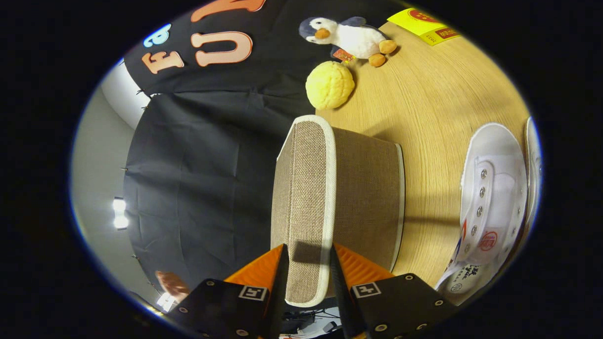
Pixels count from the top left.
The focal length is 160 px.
whats closer to the camera the light wooden tabletop @ column 429, row 108 or the point at column 278, row 114
A. the light wooden tabletop @ column 429, row 108
B. the point at column 278, row 114
=> A
Camera-to-yellow knitted ball @ column 330, row 85 range?
A. 624mm
B. 354mm
=> B
Looking at this photo, what's the depth of the point at column 423, row 261?
A. 319mm
B. 153mm
=> B
1000mm — is the point at column 274, row 73 closer than that to the camera?
A. No
B. Yes
=> B
